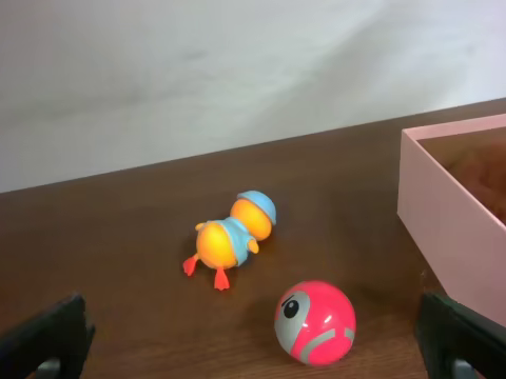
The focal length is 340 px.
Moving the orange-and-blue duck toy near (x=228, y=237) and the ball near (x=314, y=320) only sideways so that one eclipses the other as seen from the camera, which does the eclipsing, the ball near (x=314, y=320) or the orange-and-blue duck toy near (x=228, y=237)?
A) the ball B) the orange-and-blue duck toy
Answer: A) the ball
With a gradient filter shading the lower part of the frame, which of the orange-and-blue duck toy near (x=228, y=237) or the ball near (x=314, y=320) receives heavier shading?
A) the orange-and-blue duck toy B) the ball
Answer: B) the ball
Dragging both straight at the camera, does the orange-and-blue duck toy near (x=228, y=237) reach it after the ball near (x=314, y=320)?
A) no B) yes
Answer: B) yes
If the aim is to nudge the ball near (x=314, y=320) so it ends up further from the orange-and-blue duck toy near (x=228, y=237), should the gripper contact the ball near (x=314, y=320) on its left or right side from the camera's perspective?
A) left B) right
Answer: A) left
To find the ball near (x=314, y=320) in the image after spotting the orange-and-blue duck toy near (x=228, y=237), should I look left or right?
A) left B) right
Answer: B) right
